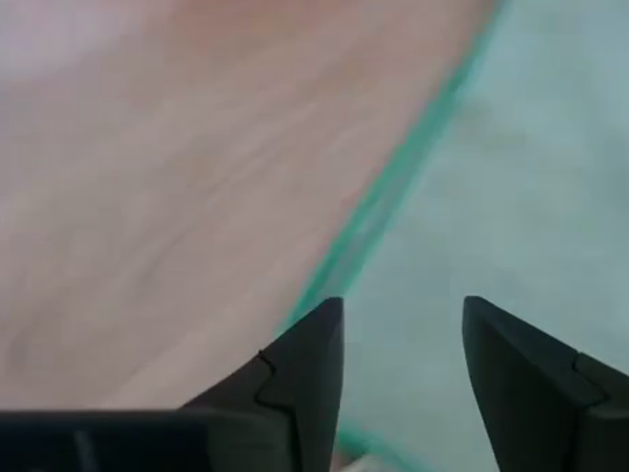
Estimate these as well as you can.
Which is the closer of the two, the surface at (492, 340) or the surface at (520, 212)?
surface at (492, 340)
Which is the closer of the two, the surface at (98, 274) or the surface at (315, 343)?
surface at (315, 343)
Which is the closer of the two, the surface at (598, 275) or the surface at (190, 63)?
surface at (598, 275)
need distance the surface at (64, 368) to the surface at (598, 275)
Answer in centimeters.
22.6
